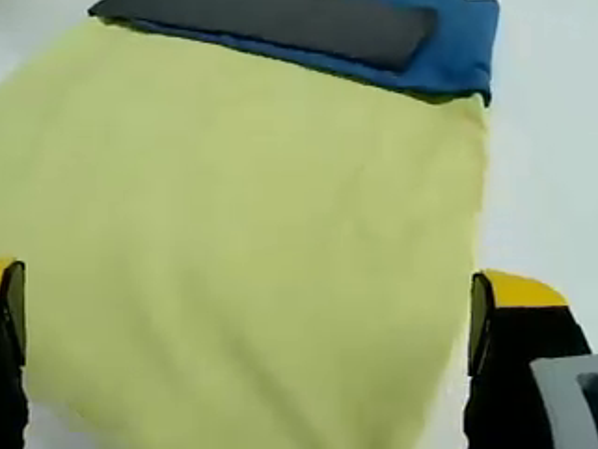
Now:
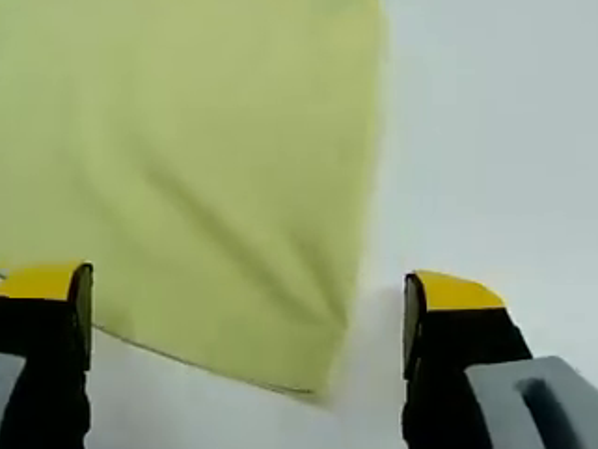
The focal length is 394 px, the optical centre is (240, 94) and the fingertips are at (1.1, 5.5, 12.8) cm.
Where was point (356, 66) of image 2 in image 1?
[454, 226]
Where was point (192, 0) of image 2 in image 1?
[274, 99]
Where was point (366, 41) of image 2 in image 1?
[467, 191]
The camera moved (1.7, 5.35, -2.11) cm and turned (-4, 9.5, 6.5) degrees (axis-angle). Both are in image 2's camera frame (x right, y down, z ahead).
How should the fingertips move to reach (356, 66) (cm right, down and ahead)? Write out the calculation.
Same point in image 1: (454, 226)
Lens distortion: too large to triangulate
Estimated depth ≈ 19.6 cm
Right of the camera ≈ 6.0 cm
Down from the camera ≈ -1.4 cm
From the fingertips = (right, down, depth) − fingertips = (6.0, -1.4, 19.6) − (1.1, 5.5, 12.8) = (4.9, -6.9, 6.8) cm
Between the fingers? no
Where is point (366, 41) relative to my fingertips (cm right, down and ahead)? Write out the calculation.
Same point in image 1: (467, 191)
Lens distortion: too large to triangulate
Estimated depth ≈ 20.9 cm
Right of the camera ≈ 7.0 cm
Down from the camera ≈ -2.9 cm
From the fingertips = (right, down, depth) − fingertips = (7.0, -2.9, 20.9) − (1.1, 5.5, 12.8) = (5.9, -8.4, 8.1) cm
Between the fingers? no
